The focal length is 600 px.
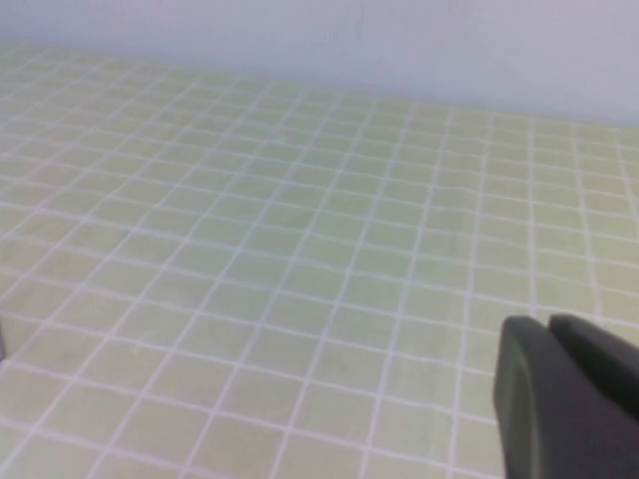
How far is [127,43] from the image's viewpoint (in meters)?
0.903

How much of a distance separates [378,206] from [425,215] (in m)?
0.047

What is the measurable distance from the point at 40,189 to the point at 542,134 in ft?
1.896

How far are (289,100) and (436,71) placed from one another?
0.199m

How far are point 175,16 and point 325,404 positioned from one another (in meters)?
0.665

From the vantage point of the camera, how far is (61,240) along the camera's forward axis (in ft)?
1.780

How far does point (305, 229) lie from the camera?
565 mm

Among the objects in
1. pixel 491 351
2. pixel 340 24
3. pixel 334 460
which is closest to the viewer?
pixel 334 460

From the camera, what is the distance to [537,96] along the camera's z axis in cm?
77.7

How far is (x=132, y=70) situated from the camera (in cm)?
91.2

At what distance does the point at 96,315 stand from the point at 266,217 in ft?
0.619

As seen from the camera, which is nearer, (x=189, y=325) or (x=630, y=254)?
(x=189, y=325)

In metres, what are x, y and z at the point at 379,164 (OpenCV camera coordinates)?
(0.069, -0.099, 0.676)

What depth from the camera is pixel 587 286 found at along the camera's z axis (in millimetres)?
504

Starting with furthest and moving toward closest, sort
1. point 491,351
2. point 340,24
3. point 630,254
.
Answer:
point 340,24 → point 630,254 → point 491,351

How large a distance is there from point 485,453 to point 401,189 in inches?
12.71

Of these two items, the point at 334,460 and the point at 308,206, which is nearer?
the point at 334,460

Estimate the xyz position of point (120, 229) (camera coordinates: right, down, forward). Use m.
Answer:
(-0.182, -0.022, 0.561)

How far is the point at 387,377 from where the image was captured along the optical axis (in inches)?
16.35

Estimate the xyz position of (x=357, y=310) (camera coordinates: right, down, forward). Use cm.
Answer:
(3.1, 4.6, 47.2)

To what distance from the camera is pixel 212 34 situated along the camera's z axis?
33.67 inches

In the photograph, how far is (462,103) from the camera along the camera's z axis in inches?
31.88
